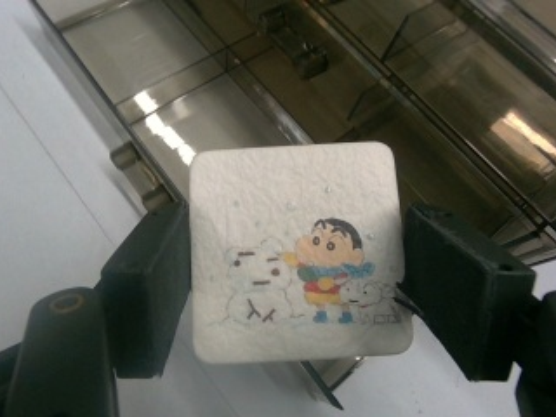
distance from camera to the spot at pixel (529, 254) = 12.0 centimeters
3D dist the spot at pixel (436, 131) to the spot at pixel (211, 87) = 11.7 centimeters
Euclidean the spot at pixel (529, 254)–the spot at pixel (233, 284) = 9.5 centimeters
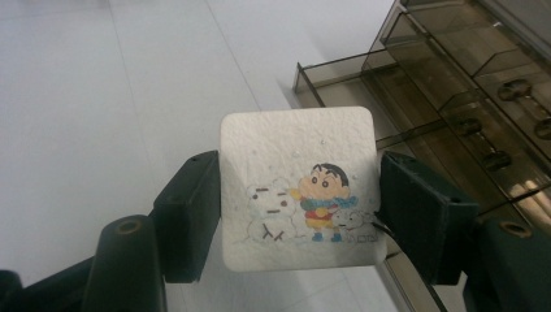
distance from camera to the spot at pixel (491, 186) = 20.0 centimeters
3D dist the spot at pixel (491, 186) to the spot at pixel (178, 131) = 23.0 centimeters
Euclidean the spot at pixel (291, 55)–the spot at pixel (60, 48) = 19.8 centimeters
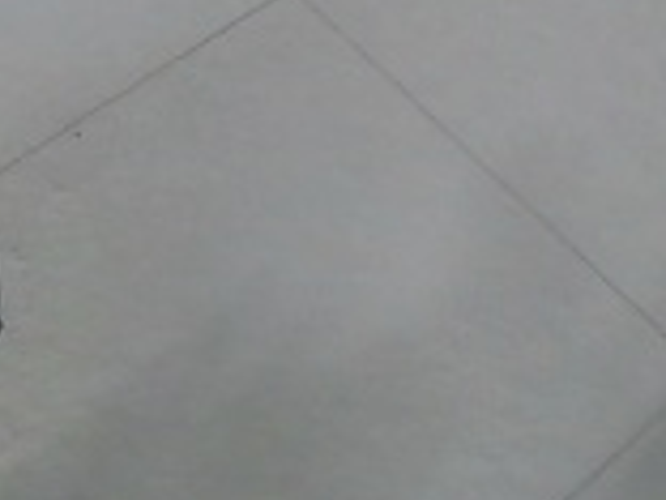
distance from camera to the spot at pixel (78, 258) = 13.9 centimeters
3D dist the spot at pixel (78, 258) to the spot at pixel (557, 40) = 8.8 centimeters
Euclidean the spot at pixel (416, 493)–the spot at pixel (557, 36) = 8.2 centimeters
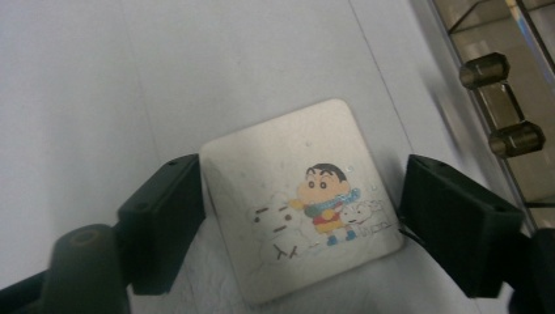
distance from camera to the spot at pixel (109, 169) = 10.5 centimeters
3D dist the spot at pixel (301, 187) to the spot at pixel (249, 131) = 2.8 centimeters
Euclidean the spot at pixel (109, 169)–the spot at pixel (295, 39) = 8.7 centimeters
